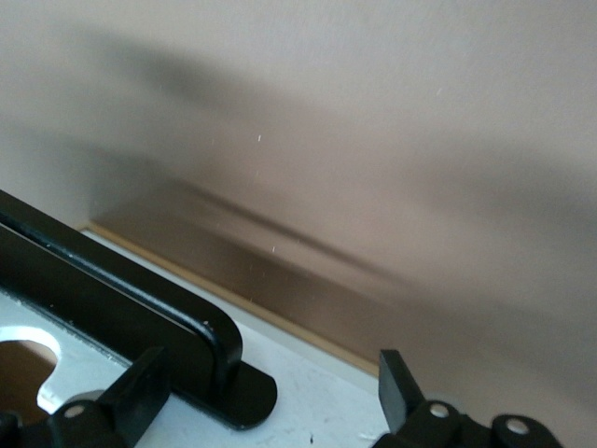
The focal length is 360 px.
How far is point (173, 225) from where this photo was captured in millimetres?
331

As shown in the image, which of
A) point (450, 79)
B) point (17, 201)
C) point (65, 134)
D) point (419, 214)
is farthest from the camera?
point (65, 134)

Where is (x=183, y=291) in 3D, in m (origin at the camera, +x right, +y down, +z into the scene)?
(-0.051, 0.029, 0.157)

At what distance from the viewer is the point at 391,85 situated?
0.23 metres

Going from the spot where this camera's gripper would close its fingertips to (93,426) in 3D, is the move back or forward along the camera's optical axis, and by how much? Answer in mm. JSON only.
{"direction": "back", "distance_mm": 66}

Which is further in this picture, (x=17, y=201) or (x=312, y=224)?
(x=312, y=224)

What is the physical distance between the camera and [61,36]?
30.4 centimetres

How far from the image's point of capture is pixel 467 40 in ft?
0.67

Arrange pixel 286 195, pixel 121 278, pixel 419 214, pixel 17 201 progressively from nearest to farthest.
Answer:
pixel 121 278
pixel 17 201
pixel 419 214
pixel 286 195

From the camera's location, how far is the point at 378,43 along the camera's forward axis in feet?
0.72

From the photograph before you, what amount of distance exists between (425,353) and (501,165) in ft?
0.50

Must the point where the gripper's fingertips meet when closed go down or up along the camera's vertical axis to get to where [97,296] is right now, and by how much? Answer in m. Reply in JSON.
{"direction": "up", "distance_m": 0.026}

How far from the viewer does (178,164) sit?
305 millimetres

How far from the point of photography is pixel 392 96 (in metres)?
0.23

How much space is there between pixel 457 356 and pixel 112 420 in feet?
0.81

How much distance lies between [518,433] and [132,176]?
1.085 ft

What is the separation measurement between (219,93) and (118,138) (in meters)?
0.12

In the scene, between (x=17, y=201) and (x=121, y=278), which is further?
(x=17, y=201)

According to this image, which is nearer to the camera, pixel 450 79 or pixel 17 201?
pixel 17 201

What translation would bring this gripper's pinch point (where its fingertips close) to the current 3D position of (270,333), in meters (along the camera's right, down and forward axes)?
(-0.015, 0.032, 0.143)

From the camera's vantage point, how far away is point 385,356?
0.14m

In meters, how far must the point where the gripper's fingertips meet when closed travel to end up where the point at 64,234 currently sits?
0.12

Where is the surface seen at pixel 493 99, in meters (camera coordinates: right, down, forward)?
(0.113, -0.074, 0.209)

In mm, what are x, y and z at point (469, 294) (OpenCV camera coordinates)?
(120, 49, 254)

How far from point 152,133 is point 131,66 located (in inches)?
2.13

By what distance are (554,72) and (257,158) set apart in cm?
19.3

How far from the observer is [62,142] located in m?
0.35
